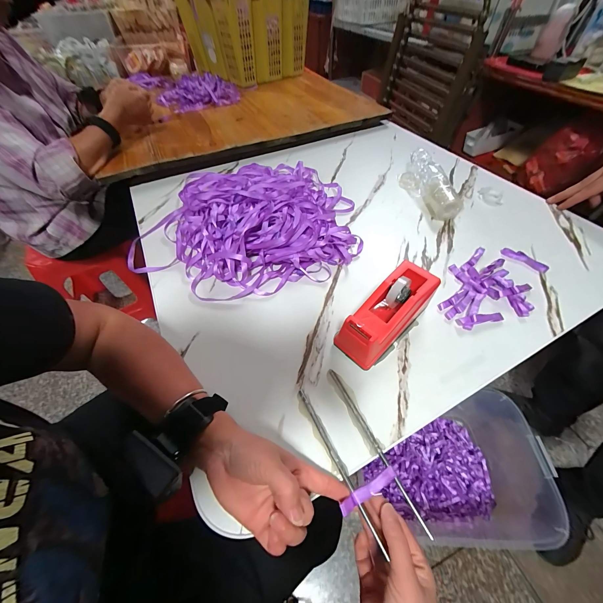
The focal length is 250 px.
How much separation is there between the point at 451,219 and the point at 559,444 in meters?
1.032

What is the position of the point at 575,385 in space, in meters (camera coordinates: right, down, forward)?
(0.839, 0.257, 0.777)

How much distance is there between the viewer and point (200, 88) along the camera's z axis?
86.7 cm

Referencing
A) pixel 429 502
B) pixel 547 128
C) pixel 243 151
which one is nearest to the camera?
pixel 243 151

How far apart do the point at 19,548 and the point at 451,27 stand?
1912 mm

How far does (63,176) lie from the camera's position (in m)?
0.538

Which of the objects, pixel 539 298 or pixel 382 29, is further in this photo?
pixel 382 29

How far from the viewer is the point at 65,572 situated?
17.5 cm

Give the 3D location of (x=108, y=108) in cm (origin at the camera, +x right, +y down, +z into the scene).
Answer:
(-51.4, -51.4, 67.4)

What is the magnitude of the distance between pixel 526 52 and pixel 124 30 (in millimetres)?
1919

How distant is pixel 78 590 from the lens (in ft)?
0.580

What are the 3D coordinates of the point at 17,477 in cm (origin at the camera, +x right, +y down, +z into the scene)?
(-19.9, 12.4, 17.8)

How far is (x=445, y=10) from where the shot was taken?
1106mm

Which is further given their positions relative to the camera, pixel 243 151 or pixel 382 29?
pixel 382 29

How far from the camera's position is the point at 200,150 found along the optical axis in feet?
2.180

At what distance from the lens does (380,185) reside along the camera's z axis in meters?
0.608

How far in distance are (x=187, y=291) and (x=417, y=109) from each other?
158.7 centimetres

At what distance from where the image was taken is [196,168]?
2.204 feet

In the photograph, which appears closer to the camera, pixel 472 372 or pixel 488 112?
pixel 472 372

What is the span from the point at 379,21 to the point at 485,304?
227.7 centimetres

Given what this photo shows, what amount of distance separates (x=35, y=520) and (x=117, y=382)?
11.7 centimetres

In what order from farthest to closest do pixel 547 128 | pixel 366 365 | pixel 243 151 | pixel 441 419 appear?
pixel 547 128 > pixel 441 419 > pixel 243 151 > pixel 366 365

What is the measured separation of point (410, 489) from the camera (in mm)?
772
